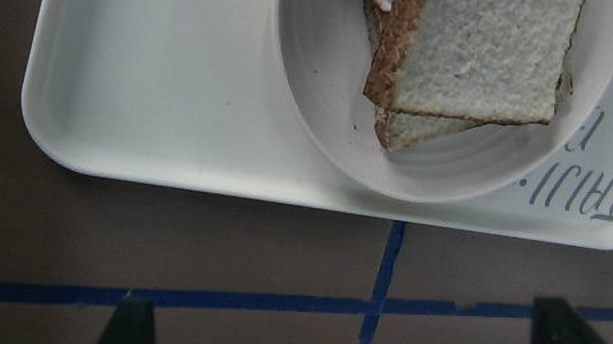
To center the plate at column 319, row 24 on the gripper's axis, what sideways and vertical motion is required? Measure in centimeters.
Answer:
right: 0.2; up: 7.5
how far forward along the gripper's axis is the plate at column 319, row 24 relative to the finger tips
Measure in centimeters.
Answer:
13.8
